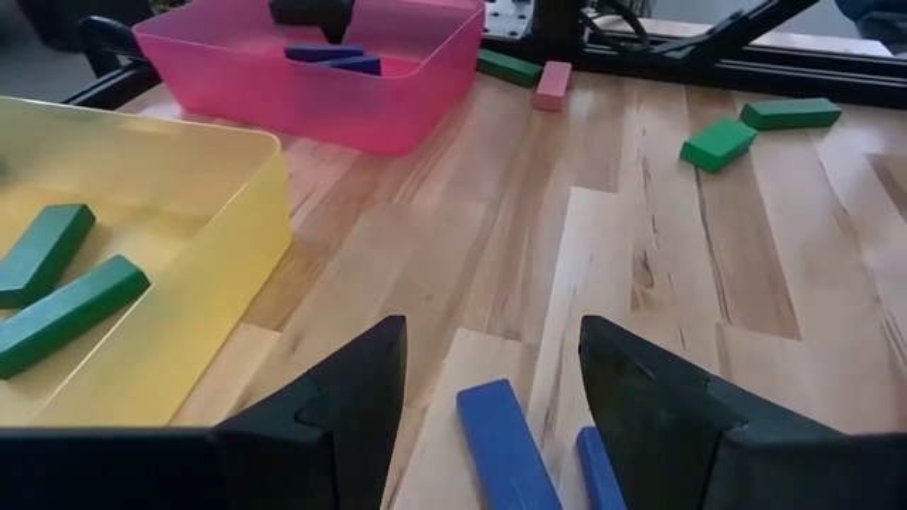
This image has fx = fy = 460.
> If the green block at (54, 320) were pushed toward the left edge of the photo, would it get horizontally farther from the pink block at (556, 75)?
Yes
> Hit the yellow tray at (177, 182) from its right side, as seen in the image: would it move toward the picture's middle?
No
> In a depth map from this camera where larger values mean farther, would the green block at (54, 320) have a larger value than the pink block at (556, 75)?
No
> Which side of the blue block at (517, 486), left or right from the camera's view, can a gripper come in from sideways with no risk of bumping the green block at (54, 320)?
Right
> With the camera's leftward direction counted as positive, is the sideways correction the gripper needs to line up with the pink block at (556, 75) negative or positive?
Negative
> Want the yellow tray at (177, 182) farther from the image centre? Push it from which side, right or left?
Right
